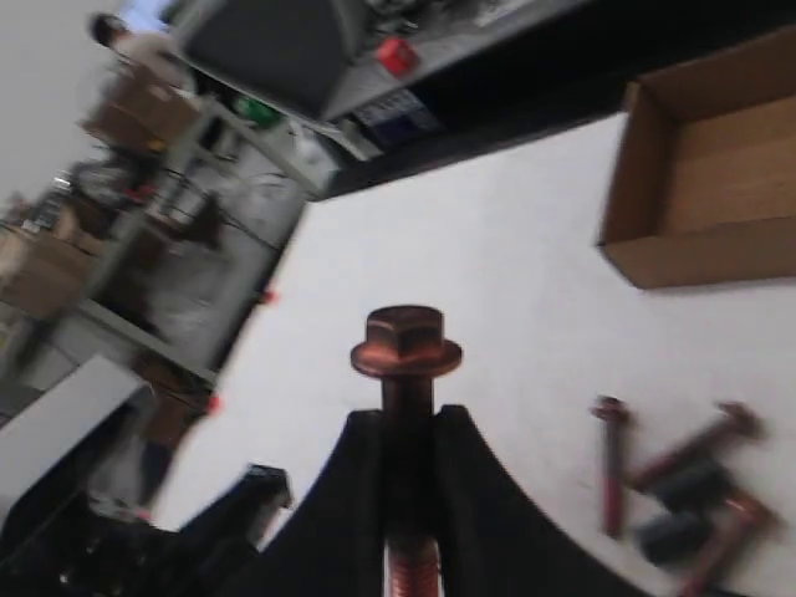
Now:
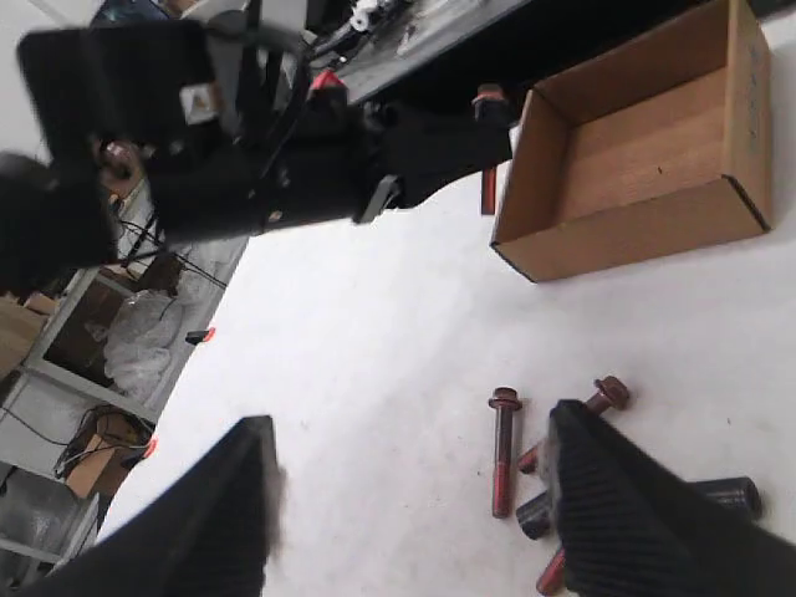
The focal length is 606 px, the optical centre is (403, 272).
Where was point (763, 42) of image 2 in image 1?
out of view
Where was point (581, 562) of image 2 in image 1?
on the gripper
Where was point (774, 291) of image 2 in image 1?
out of view
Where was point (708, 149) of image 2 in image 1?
out of view
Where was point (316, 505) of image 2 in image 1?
hidden
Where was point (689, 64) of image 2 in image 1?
out of view
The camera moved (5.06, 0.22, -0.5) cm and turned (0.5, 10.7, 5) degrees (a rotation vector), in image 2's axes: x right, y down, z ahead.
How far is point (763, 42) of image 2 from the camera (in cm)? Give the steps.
Match in image 1: out of view, so can't triangulate
Depth ≈ 38.0 cm
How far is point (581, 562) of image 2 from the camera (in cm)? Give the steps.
Match in image 1: it moves with the camera, so can't triangulate
Depth ≈ 10.2 cm
